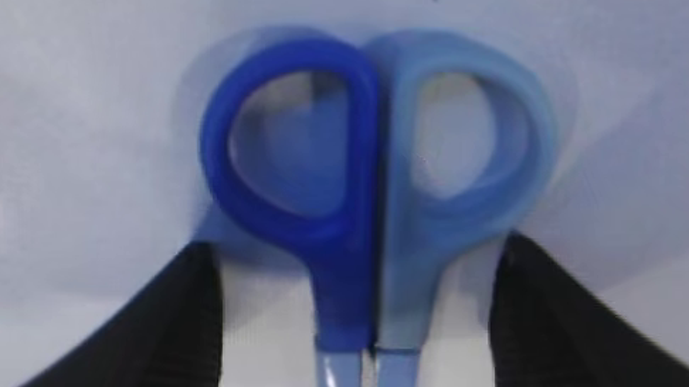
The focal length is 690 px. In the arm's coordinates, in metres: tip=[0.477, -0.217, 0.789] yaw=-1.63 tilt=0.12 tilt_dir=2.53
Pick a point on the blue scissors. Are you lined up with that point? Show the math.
Blue scissors: pixel (373, 226)
Going straight down, the gripper lands at: (353, 259)
Offset right in the image ≈ 0.003 m
Offset up in the image ≈ 0.012 m
Image right, in the arm's axes = (cos(yaw), sin(yaw)) = (cos(-1.63), sin(-1.63)) = (-0.059, -0.998)
Image up, in the arm's axes = (-sin(yaw), cos(yaw)) = (0.998, -0.059)
Move = offset right × image right + offset up × image up = 0.003 × (-0.059, -0.998) + 0.012 × (0.998, -0.059) = (0.012, -0.004) m
Goal = tip + move = (0.477, -0.217) + (0.012, -0.004) = (0.489, -0.221) m
Distance to move = √(0.012² + (-0.004)²) = 0.013 m
Lined up (within 0.02 m)? 0.013 < 0.02, so yes
